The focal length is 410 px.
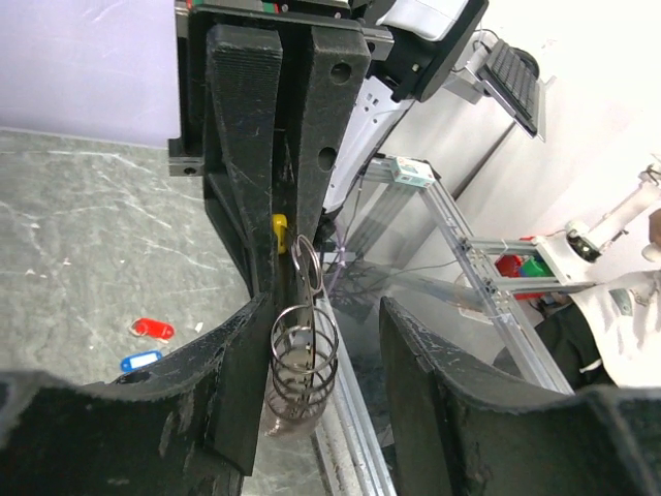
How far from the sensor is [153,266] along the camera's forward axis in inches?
23.38

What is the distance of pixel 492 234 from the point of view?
6.313 ft

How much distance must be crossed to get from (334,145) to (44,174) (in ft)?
2.075

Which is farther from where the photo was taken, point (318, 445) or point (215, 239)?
point (215, 239)

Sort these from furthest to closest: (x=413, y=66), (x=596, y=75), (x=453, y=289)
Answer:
(x=596, y=75) > (x=453, y=289) > (x=413, y=66)

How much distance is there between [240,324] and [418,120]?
120.2 centimetres

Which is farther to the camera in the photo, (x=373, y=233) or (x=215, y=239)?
(x=373, y=233)

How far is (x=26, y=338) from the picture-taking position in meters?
0.465

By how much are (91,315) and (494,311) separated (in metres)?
0.772

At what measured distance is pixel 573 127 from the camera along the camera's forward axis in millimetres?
1503

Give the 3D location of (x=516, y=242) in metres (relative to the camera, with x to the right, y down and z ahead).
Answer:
(0.498, -0.022, 1.071)

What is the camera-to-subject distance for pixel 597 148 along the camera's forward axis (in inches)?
65.48

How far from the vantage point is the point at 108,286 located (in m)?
0.545

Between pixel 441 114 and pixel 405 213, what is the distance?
315mm

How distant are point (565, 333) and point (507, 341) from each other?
0.584 feet

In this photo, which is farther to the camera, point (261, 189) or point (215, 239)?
point (215, 239)

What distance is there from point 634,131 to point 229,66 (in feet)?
6.894

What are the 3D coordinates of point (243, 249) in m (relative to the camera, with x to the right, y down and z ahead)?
(-0.041, -0.001, 0.191)

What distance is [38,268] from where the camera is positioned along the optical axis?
1.709ft

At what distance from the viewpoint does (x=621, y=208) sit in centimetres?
100.5

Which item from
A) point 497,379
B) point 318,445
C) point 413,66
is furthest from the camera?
point 318,445

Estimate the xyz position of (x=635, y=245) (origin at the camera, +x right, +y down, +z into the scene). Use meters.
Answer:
(0.925, -0.016, 1.209)

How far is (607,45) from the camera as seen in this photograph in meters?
1.233
